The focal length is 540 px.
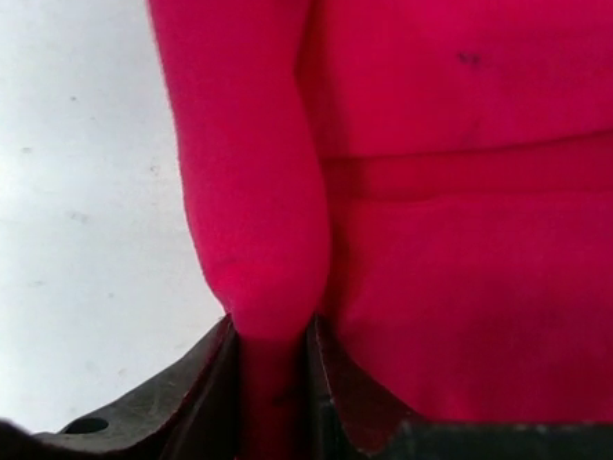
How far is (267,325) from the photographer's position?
0.128 metres

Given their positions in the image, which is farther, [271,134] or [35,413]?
[35,413]

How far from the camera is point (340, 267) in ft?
0.457

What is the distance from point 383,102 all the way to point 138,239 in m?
0.090

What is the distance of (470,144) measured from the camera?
0.409 ft

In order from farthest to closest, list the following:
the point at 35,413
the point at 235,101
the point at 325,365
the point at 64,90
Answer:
the point at 35,413 > the point at 64,90 > the point at 235,101 > the point at 325,365

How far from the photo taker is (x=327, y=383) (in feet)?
0.311

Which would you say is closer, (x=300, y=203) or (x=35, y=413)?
(x=300, y=203)

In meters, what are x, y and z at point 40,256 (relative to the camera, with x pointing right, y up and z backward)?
(-0.096, -0.010, -0.194)

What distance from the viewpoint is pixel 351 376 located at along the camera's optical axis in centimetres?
9.8

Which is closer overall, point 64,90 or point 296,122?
point 296,122

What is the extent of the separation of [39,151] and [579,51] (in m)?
0.164

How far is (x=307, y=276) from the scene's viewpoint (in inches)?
5.09

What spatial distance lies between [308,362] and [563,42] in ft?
0.286

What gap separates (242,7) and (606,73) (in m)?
0.080

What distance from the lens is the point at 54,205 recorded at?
0.186 metres

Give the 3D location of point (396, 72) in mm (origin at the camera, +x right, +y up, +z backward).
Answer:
(21, 37, -129)

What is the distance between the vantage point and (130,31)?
0.161m

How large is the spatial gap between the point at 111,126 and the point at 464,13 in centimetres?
10.9

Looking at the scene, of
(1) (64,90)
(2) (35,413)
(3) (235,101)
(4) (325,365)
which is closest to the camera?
(4) (325,365)

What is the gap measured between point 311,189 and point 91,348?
11.1 cm

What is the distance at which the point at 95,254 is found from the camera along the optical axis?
182mm

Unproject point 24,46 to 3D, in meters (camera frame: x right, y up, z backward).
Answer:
(-0.093, 0.061, -0.179)
